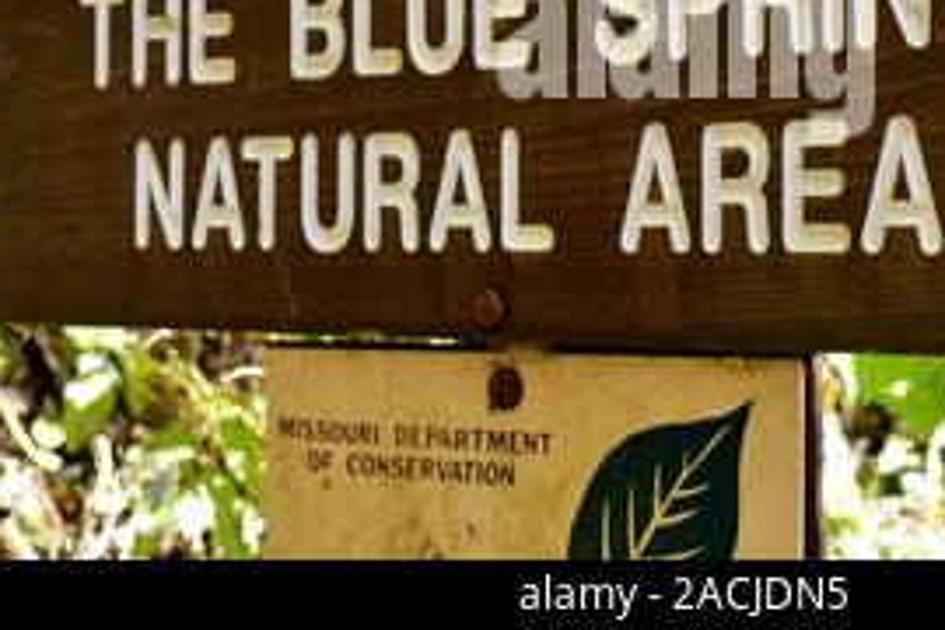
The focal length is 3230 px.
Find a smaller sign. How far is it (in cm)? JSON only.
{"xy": [533, 453], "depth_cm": 169.4}
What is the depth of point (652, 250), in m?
1.626
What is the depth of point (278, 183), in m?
1.740
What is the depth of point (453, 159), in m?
1.685
